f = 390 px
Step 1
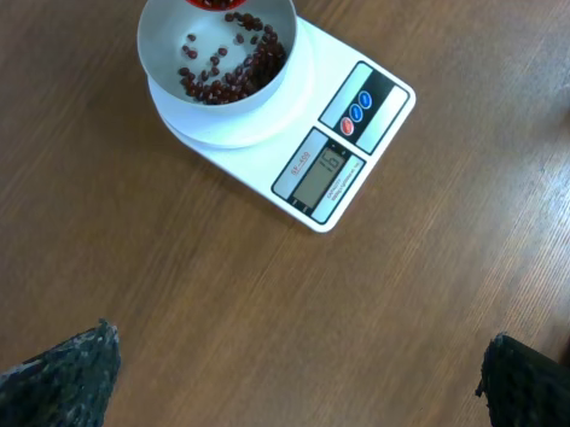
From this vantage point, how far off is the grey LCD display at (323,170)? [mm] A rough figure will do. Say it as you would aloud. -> three hundred thirty-four millimetres
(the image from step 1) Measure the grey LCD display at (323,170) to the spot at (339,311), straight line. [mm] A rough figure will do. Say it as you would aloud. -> one hundred twenty-one millimetres
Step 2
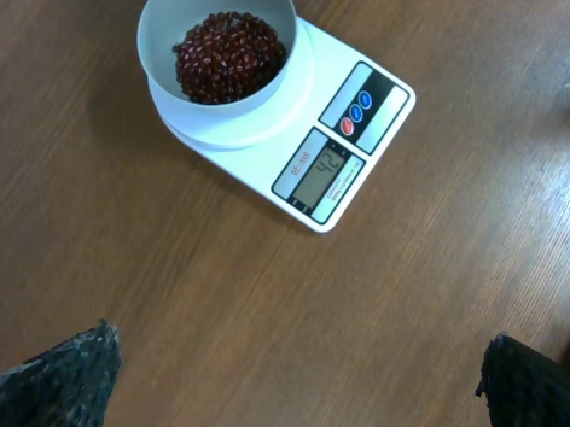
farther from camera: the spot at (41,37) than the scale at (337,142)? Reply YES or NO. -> YES
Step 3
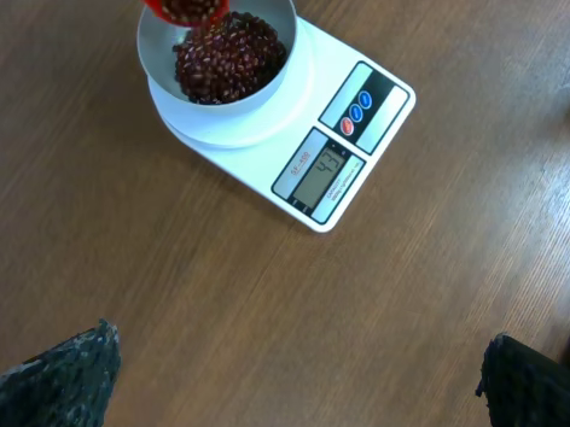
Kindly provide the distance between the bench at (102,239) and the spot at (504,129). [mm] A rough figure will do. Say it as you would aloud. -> three hundred eighty millimetres
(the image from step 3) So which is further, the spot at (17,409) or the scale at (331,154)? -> the scale at (331,154)
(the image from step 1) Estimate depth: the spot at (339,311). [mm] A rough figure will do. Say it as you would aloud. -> three hundred thirty-two millimetres
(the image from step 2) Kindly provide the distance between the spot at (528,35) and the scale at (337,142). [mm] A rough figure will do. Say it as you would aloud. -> two hundred fourteen millimetres
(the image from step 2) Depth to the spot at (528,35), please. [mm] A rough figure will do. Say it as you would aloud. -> three hundred fifty-five millimetres
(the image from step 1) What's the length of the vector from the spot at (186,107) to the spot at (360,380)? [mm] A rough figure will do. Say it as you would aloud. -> two hundred sixty-six millimetres
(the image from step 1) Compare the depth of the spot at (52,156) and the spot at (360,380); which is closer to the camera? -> the spot at (360,380)
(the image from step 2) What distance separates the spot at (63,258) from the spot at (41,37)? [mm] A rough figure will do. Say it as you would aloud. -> two hundred twenty-eight millimetres
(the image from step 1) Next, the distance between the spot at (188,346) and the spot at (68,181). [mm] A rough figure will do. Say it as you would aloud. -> one hundred ninety-two millimetres
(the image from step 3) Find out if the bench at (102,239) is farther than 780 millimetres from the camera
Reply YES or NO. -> NO
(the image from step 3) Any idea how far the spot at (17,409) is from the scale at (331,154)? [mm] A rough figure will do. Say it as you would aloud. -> two hundred ninety-six millimetres
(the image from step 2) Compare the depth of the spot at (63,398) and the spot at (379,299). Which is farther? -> the spot at (379,299)
